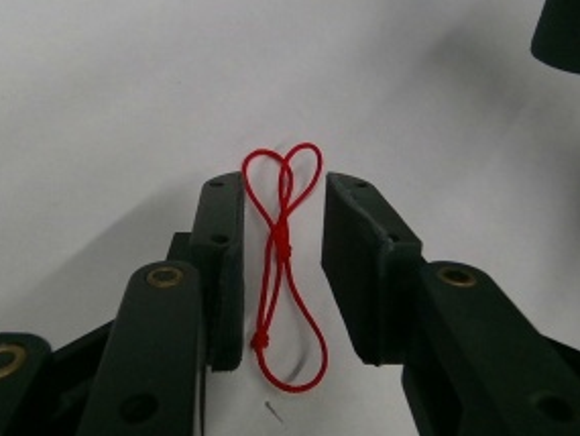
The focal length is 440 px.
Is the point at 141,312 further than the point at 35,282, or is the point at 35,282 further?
the point at 35,282

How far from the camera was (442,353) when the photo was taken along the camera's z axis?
0.063 meters

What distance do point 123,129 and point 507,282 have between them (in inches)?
5.49

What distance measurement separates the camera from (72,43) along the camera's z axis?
116 mm

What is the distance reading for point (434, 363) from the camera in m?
0.070

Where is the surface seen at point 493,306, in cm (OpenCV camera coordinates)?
(2.9, 1.3, 6.7)

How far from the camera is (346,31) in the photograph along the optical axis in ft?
0.555

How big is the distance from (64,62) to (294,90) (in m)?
0.071

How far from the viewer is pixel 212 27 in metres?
0.140

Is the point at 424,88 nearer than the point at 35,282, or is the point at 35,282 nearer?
the point at 35,282

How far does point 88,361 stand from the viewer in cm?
6.2

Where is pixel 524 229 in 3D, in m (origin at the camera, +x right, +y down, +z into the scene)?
(0.090, 0.004, 0.178)

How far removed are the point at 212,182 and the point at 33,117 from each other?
0.168 ft

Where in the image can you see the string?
(281,192)

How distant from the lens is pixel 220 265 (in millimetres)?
74

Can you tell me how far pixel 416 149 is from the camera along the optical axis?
0.540 feet

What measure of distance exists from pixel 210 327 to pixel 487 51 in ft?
0.646

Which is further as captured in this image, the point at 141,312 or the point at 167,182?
the point at 167,182
